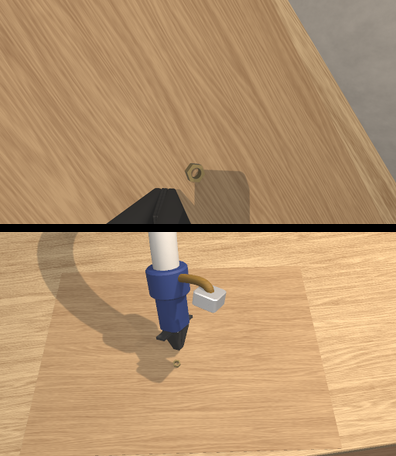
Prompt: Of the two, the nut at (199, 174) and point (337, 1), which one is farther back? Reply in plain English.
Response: It would be point (337, 1).

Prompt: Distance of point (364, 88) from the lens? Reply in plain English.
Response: Close to 51.7 centimetres.

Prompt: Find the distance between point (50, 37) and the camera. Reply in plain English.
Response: Around 12.6 centimetres.

